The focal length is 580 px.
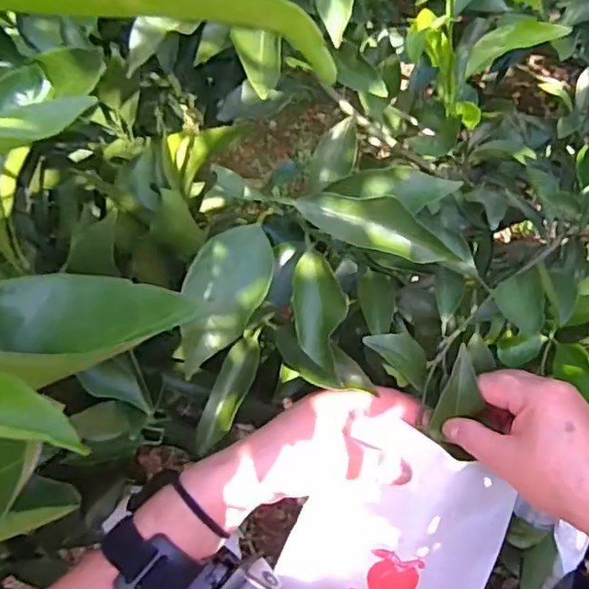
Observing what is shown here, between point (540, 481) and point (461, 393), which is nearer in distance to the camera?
point (540, 481)

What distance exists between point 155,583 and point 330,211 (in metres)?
0.24

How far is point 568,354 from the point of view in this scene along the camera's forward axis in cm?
38.8

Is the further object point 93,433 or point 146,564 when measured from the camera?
point 93,433

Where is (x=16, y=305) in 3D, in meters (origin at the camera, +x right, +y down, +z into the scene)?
(-0.061, 0.003, 0.149)

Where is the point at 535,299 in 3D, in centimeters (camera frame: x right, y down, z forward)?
(15.2, 0.3, 34.3)

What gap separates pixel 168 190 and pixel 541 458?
0.29 meters

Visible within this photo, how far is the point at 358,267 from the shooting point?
47.3 centimetres

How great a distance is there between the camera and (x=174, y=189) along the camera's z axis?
1.348 feet

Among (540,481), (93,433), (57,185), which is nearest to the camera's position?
(540,481)

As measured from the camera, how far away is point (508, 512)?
0.41 metres

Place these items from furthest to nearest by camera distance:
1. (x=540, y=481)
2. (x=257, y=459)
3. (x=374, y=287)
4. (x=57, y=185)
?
(x=57, y=185), (x=374, y=287), (x=257, y=459), (x=540, y=481)

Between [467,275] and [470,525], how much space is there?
185mm

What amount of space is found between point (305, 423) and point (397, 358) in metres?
0.07

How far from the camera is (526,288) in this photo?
1.160 feet

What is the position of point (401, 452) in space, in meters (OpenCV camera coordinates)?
(0.075, 0.108, 0.383)

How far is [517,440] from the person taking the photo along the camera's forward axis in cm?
32.4

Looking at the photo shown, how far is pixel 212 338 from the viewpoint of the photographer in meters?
0.36

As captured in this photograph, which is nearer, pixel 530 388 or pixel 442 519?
pixel 530 388

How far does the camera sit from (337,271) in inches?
18.53

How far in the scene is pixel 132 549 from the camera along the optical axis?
1.126 feet

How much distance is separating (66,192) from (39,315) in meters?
0.38

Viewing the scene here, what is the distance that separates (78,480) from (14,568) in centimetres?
12.7
